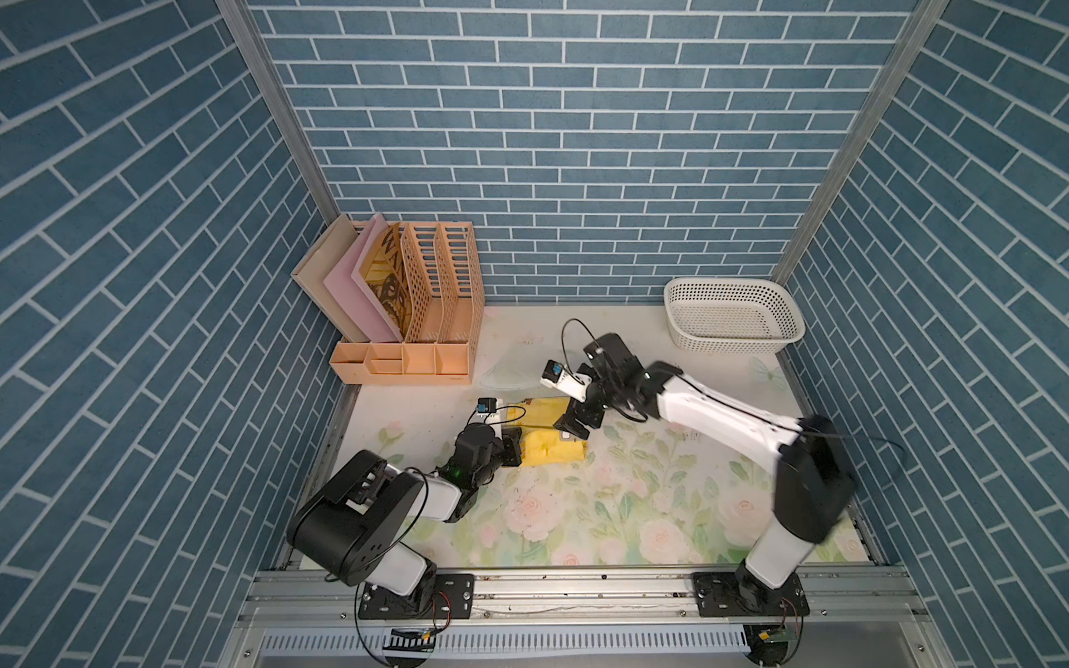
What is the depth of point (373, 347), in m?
1.018
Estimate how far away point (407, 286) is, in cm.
105.3
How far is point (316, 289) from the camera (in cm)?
89.9
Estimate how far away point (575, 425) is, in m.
0.753
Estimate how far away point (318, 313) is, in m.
0.978
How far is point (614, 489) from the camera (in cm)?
88.1
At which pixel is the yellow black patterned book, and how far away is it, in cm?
(385, 269), 100.6 cm
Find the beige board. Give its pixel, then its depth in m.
(311, 273), 0.883 m
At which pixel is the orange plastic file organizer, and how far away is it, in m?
(444, 340), 1.085 m
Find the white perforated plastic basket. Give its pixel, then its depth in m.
(713, 313), 1.215 m
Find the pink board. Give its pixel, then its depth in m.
(349, 283), 0.877 m
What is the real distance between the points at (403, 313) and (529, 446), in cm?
48.3
